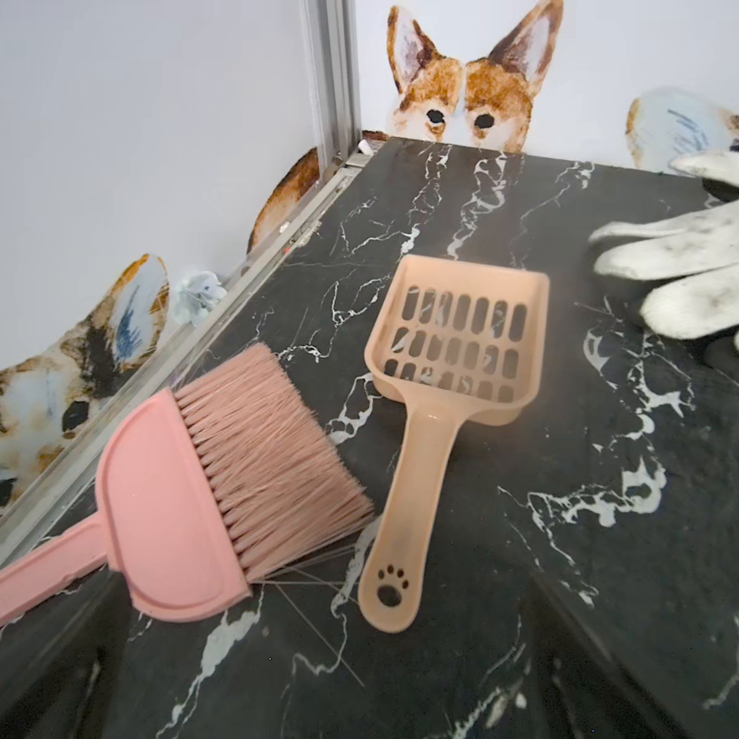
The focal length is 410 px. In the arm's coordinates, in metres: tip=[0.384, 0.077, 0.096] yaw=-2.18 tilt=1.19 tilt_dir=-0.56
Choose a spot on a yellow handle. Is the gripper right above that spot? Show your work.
Yellow handle: pixel (395, 568)
Going straight down, the gripper lands at: (357, 656)
Error right in the picture ≈ 0.016 m
Error up in the picture ≈ 0.024 m
Picture right, in the arm's axes = (cos(yaw), sin(yaw)) = (cos(-2.18), sin(-2.18)) = (-0.572, -0.820)
Picture up, in the arm's axes = (-sin(yaw), cos(yaw)) = (0.820, -0.572)
Move = error right × picture right + error up × picture up = 0.016 × (-0.572, -0.820) + 0.024 × (0.820, -0.572) = (0.011, -0.027) m
New position = tip + move = (0.384, 0.077) + (0.011, -0.027) = (0.395, 0.050) m
Length of the move = √(0.011² + (-0.027)²) = 0.029 m
Lined up (within 0.02 m)? 0.029 ≥ 0.02, so no
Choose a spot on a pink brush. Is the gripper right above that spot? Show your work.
Pink brush: pixel (226, 491)
Going straight down, the gripper lands at: (357, 656)
Error right in the picture ≈ -0.059 m
Error up in the picture ≈ 0.062 m
Picture right, in the arm's axes = (cos(yaw), sin(yaw)) = (cos(-2.18), sin(-2.18)) = (-0.572, -0.820)
Picture up, in the arm's axes = (-sin(yaw), cos(yaw)) = (0.820, -0.572)
Move = error right × picture right + error up × picture up = -0.059 × (-0.572, -0.820) + 0.062 × (0.820, -0.572) = (0.085, 0.013) m
New position = tip + move = (0.384, 0.077) + (0.085, 0.013) = (0.469, 0.090) m
Length of the move = √(0.085² + 0.013²) = 0.086 m
Lined up (within 0.02 m)? 0.086 ≥ 0.02, so no
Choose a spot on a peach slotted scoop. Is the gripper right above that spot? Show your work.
Peach slotted scoop: pixel (457, 342)
Going straight down, the gripper lands at: (357, 656)
Error right in the picture ≈ 0.066 m
Error up in the picture ≈ 0.142 m
Picture right, in the arm's axes = (cos(yaw), sin(yaw)) = (cos(-2.18), sin(-2.18)) = (-0.572, -0.820)
Picture up, in the arm's axes = (-sin(yaw), cos(yaw)) = (0.820, -0.572)
Move = error right × picture right + error up × picture up = 0.066 × (-0.572, -0.820) + 0.142 × (0.820, -0.572) = (0.079, -0.135) m
New position = tip + move = (0.384, 0.077) + (0.079, -0.135) = (0.463, -0.058) m
Length of the move = √(0.079² + (-0.135)²) = 0.156 m
Lined up (within 0.02 m)? 0.156 ≥ 0.02, so no
